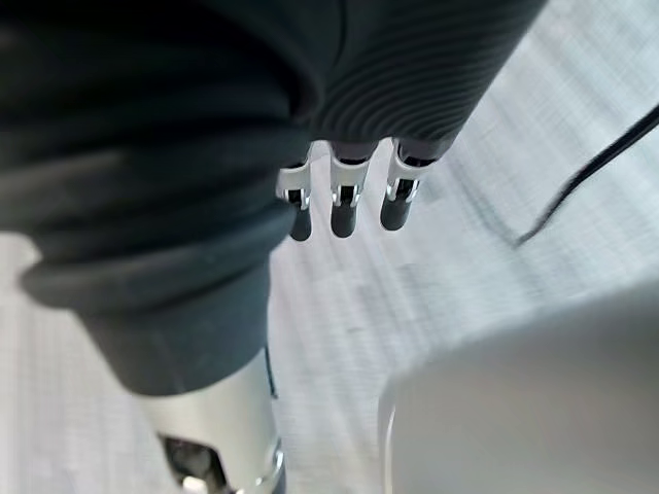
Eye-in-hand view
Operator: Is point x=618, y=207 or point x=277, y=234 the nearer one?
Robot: Point x=277, y=234
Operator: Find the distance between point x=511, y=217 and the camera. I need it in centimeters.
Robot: 51.9 cm
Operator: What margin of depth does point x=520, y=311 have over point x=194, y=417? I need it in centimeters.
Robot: 42.2 cm
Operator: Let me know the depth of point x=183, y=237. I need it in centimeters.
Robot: 5.0 cm
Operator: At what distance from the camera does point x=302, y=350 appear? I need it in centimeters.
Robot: 59.8 cm
